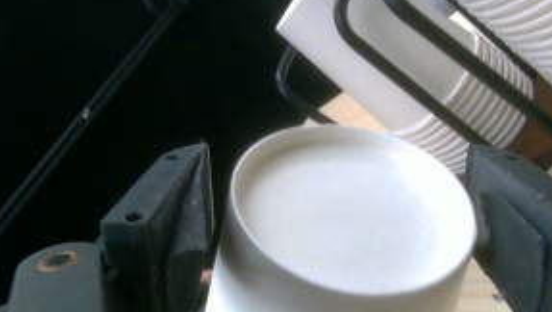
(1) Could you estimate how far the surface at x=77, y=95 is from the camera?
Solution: Around 115.4 centimetres
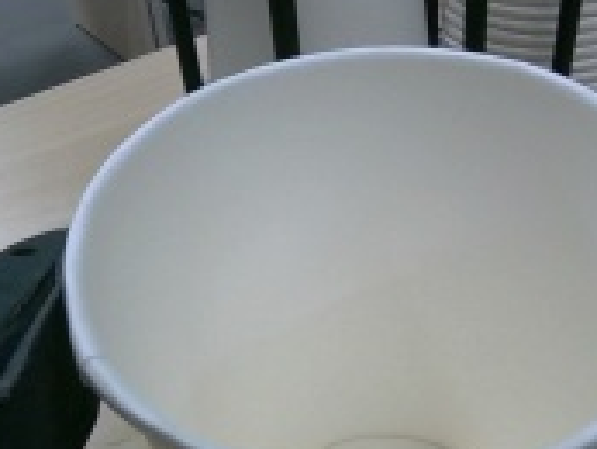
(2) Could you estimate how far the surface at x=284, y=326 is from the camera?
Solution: Around 11.8 centimetres
